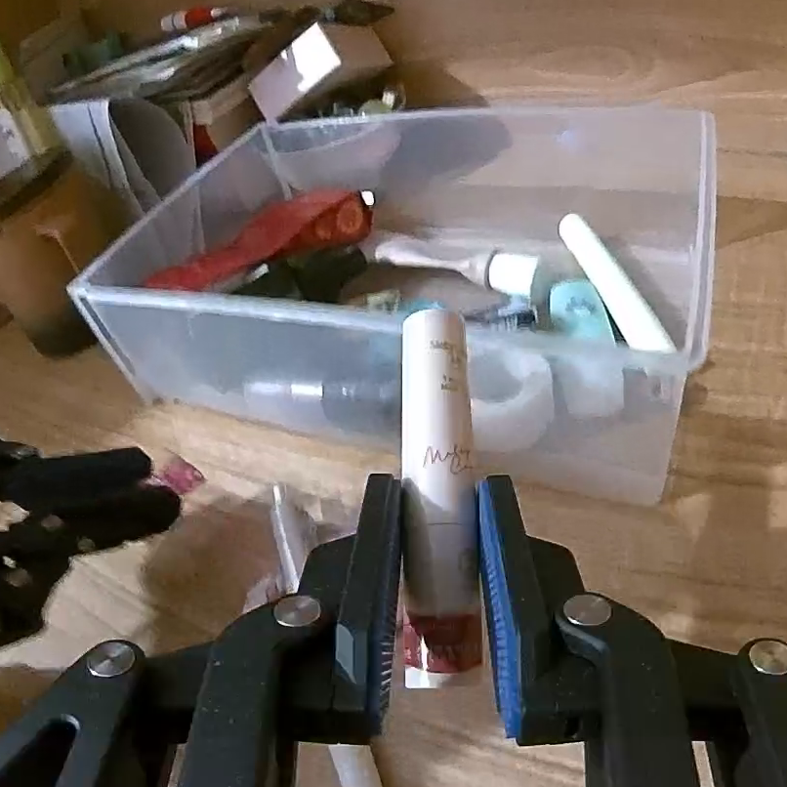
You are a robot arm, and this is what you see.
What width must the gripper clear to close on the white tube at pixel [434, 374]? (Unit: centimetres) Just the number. 1.4
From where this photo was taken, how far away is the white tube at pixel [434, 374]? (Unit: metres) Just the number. 0.130
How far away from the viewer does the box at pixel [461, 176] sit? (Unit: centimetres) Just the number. 31.0
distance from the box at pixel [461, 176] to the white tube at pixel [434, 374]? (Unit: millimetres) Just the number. 206
